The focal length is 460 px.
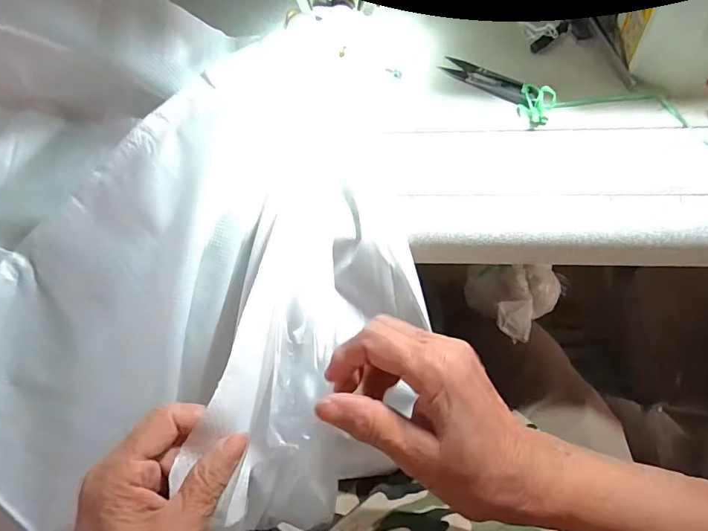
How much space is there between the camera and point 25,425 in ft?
1.261

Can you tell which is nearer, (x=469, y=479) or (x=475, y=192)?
(x=469, y=479)

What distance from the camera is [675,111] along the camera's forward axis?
14.00 inches

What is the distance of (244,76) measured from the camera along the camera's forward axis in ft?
1.221

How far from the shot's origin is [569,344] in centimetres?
84.1

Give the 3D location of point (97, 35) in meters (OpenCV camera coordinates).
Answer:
(-0.202, -0.182, 0.385)

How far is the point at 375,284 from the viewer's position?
356 mm

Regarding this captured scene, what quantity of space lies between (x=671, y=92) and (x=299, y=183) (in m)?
0.316

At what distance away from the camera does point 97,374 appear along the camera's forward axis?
0.381 meters

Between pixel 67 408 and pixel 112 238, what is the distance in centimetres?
14.0

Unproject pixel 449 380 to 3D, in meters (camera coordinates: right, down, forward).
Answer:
(0.046, 0.055, 0.219)

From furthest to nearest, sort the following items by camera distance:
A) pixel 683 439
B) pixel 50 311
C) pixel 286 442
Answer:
pixel 683 439 > pixel 50 311 > pixel 286 442

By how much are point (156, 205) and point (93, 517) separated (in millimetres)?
214

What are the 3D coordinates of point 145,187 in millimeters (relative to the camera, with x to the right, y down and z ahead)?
(-157, -60, 366)

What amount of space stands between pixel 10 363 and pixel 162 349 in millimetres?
121

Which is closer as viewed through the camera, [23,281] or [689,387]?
[23,281]

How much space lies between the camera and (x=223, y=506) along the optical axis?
26.8cm

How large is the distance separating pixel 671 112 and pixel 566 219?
13.5 cm

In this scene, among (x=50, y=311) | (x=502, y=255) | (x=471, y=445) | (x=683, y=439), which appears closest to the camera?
(x=471, y=445)

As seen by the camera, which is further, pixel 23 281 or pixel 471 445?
pixel 23 281

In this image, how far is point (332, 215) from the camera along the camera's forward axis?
36.5 cm

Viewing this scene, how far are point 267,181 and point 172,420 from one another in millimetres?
182

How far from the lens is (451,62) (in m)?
0.417
